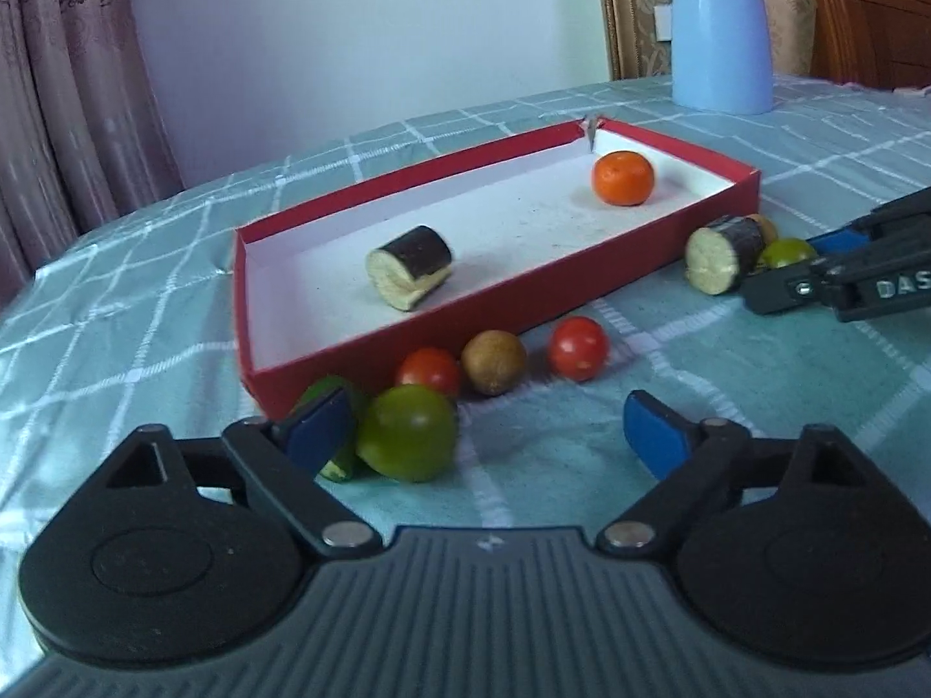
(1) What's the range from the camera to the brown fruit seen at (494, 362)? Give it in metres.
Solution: 0.187m, roughly.
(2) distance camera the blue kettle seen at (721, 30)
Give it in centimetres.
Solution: The camera is 50.6cm from the blue kettle seen at (721, 30).
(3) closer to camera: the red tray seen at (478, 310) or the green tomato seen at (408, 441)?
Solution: It looks like the green tomato is nearer.
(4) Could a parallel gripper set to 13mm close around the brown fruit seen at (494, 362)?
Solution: no
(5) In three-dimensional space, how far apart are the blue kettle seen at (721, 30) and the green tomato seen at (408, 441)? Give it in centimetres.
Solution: Around 60.9cm, point to point.
